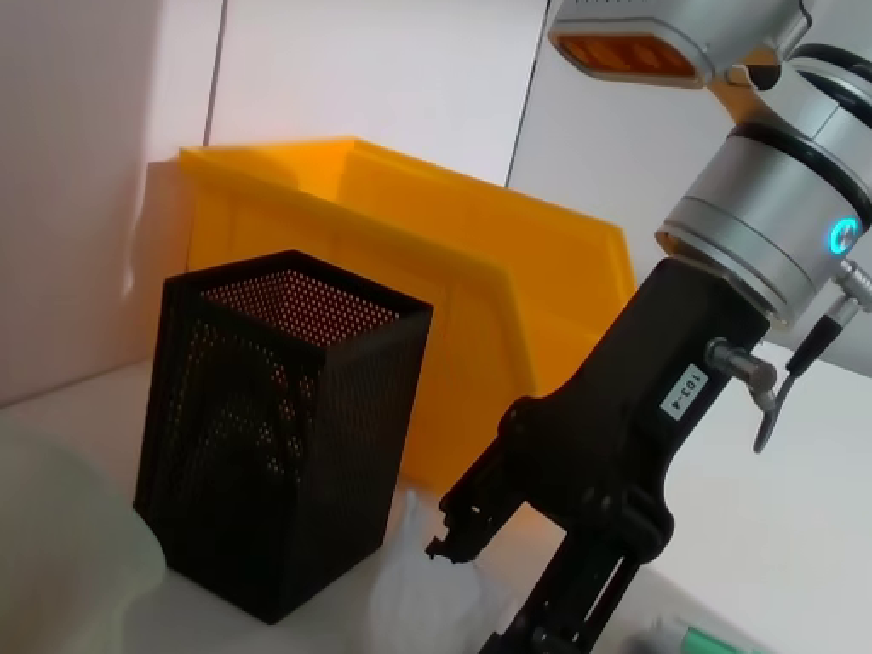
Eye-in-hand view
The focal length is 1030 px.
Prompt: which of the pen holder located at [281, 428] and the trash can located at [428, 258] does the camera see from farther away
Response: The trash can.

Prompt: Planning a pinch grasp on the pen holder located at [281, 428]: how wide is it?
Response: 98 mm.

